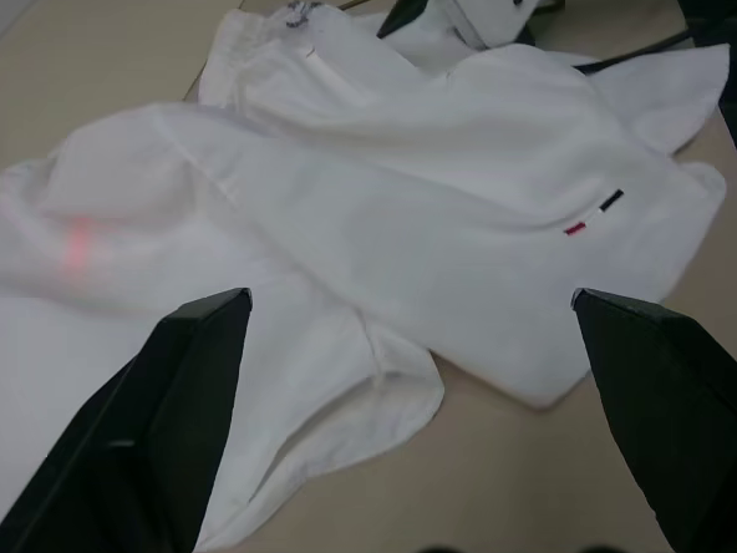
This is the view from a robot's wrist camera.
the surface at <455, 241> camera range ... 226 mm
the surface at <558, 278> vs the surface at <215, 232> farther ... the surface at <215, 232>
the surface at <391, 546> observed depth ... 167 mm
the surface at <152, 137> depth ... 276 mm
